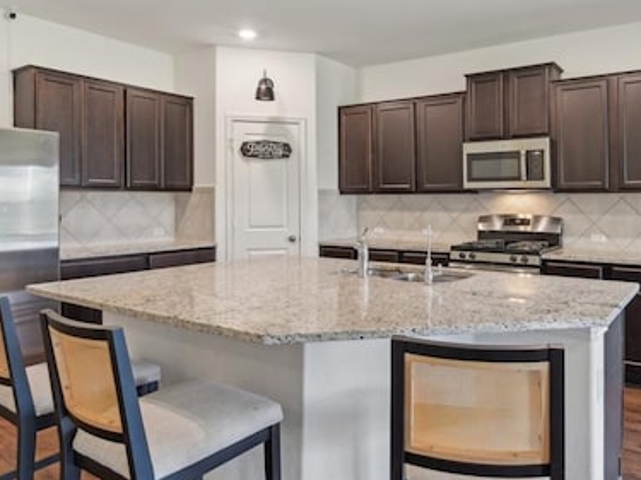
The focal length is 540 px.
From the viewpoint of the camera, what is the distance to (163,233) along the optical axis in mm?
5425

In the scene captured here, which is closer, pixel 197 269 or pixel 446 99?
pixel 197 269

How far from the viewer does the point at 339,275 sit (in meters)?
2.83

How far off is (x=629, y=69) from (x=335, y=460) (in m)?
3.73

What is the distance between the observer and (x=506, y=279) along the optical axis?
256 cm

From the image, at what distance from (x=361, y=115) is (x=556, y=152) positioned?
2.00 m

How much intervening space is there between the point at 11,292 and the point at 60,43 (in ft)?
6.98

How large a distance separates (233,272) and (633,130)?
2.97 meters

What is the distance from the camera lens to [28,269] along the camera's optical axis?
12.4 ft

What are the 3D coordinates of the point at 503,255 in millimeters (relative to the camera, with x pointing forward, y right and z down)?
(3989, 1393, 117)

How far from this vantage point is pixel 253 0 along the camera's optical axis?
380 cm

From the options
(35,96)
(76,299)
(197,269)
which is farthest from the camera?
(35,96)

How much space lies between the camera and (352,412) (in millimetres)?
2032

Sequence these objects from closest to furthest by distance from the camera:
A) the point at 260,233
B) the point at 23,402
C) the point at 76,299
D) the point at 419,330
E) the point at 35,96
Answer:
the point at 419,330 → the point at 23,402 → the point at 76,299 → the point at 35,96 → the point at 260,233

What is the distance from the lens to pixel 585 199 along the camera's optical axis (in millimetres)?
4207

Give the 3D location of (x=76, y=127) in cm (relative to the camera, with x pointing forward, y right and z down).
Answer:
(439, -182, -87)

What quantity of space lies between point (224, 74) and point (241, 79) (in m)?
0.15

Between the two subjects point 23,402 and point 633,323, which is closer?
point 23,402

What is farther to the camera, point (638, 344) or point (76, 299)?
point (638, 344)

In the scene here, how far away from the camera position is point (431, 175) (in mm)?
4814

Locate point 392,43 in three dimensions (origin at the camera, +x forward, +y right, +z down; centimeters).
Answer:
(476, 66, -178)

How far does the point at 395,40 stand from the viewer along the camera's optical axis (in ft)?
15.2

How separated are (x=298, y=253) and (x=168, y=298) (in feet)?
9.82
